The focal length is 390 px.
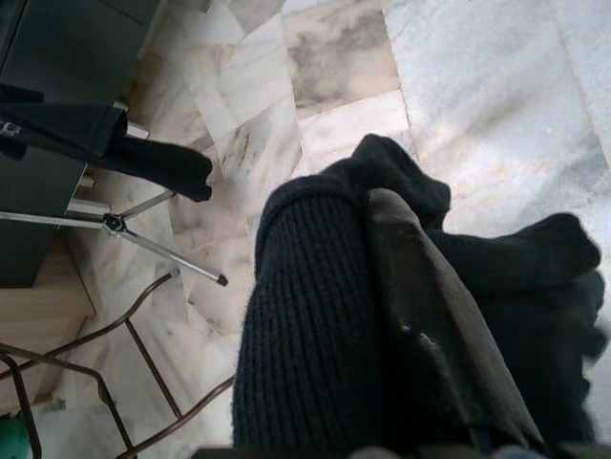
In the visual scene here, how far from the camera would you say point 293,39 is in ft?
3.629

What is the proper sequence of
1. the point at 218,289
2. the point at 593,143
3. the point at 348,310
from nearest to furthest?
the point at 348,310 → the point at 593,143 → the point at 218,289

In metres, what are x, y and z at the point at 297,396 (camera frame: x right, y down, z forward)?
(-0.002, 0.031, 0.068)

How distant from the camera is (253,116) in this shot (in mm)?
1162

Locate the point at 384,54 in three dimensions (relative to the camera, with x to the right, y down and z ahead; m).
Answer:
(0.187, -0.406, 0.929)

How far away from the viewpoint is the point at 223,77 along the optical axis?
1.267m

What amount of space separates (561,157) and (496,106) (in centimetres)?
15.8

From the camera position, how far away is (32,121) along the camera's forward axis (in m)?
0.724

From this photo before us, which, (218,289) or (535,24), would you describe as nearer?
(535,24)

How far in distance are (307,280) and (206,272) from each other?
1.090 m

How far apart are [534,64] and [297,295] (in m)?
0.879

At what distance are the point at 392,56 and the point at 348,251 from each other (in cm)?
95.9

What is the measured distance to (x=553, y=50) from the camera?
73.4 centimetres

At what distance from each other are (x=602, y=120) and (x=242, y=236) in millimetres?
868

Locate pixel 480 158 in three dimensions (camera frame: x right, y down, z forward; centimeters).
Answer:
(35.2, -13.1, 77.8)

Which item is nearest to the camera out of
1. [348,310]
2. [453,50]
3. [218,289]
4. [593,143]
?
[348,310]

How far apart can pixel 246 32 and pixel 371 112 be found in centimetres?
57.3

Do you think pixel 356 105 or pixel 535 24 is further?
pixel 356 105

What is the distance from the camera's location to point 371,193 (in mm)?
89

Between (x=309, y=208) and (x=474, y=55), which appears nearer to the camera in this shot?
(x=309, y=208)

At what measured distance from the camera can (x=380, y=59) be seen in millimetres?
934

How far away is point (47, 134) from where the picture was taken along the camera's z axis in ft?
2.430

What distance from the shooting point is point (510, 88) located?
765 mm
